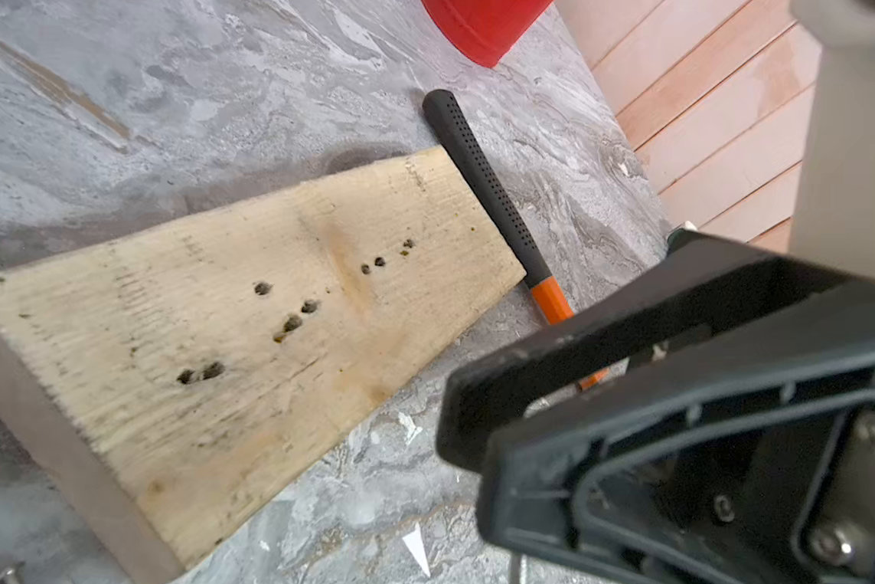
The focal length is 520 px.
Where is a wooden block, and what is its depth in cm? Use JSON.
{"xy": [237, 343], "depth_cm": 15.1}
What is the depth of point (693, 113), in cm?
67.4
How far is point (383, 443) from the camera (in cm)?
21.9
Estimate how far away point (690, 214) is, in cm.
70.8
